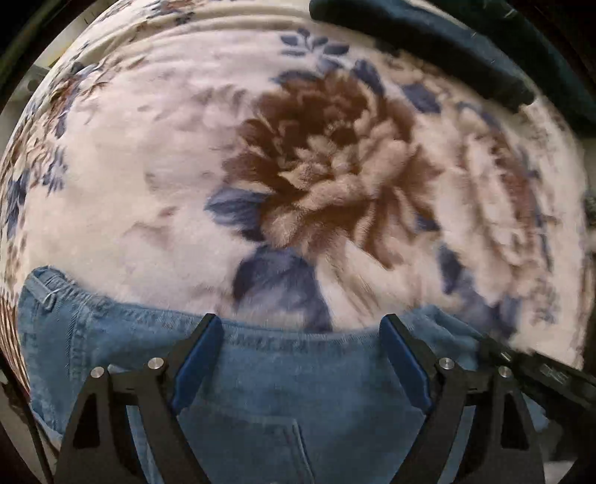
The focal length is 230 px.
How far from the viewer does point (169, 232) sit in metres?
0.12

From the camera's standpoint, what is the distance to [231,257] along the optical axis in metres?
0.12

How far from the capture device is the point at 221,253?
4.60 inches

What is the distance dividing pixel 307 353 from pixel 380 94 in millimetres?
193

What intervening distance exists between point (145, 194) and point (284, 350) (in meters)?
0.12

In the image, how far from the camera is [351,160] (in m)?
0.13

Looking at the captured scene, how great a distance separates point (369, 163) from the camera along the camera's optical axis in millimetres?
132

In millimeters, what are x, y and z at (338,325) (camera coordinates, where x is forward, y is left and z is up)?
(119, -21, -40)

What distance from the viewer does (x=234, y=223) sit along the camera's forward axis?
0.12m

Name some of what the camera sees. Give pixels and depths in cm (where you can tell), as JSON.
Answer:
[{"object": "blue denim pants", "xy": [112, 335], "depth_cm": 9.7}, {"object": "dark teal garment", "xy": [447, 48]}, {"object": "floral blanket", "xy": [149, 186], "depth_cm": 11.6}]

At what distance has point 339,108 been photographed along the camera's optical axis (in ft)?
0.44

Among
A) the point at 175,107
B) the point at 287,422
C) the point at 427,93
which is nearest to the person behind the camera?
the point at 287,422

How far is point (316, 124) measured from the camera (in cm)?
13.2

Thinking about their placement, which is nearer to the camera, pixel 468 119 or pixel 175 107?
pixel 175 107

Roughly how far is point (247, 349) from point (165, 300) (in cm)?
5.3

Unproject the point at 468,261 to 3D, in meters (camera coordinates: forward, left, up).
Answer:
(0.134, -0.124, -0.006)

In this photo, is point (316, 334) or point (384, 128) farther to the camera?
point (384, 128)

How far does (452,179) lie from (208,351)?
0.19 m
